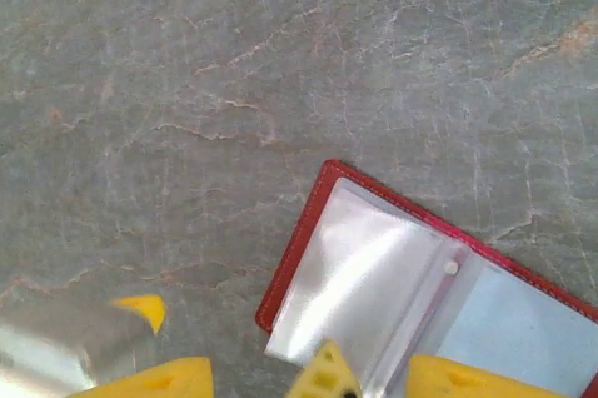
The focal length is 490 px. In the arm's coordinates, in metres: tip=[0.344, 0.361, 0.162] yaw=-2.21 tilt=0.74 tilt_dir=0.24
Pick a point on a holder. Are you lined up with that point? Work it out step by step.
Holder: pixel (452, 298)
Going straight down, the gripper lands at: (498, 273)
Error right in the picture ≈ -0.020 m
Error up in the picture ≈ -0.013 m
Picture right, in the arm's axes = (cos(yaw), sin(yaw)) = (cos(-2.21), sin(-2.21)) = (-0.597, -0.803)
Picture up, in the arm's axes = (-sin(yaw), cos(yaw)) = (0.803, -0.597)
Move = error right × picture right + error up × picture up = -0.020 × (-0.597, -0.803) + (-0.013) × (0.803, -0.597) = (0.002, 0.024) m
Goal = tip + move = (0.344, 0.361) + (0.002, 0.024) = (0.346, 0.385) m
Distance to move = √(0.002² + 0.024²) = 0.024 m
Lined up (within 0.02 m)? 0.024 ≥ 0.02, so no
